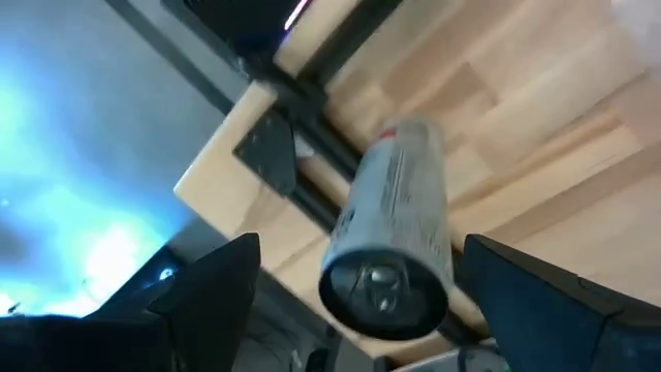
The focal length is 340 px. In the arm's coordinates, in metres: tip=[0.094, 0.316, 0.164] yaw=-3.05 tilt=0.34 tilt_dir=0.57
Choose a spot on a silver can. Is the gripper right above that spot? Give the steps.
Silver can: pixel (398, 227)
Going straight down, the gripper lands at: (406, 133)
Error right in the picture: about 0.008 m, ignoring height (the point only appears left of the landing spot because of the viewpoint)
Error up in the picture: about -0.011 m
Picture right, in the arm's axes = (cos(yaw), sin(yaw)) = (cos(-3.05), sin(-3.05)) = (-0.996, -0.091)
Picture up, in the arm's axes = (-sin(yaw), cos(yaw)) = (0.091, -0.996)
Move = error right * picture right + error up * picture up = 0.008 * (-0.996, -0.091) + (-0.011) * (0.091, -0.996) = (-0.009, 0.010) m
Target = tip + move = (0.094, 0.316) + (-0.009, 0.010) = (0.085, 0.326) m
Distance to move = sqrt((-0.009)^2 + 0.010^2) = 0.013 m
Lined up (within 0.02 m)? 0.013 < 0.02, so yes
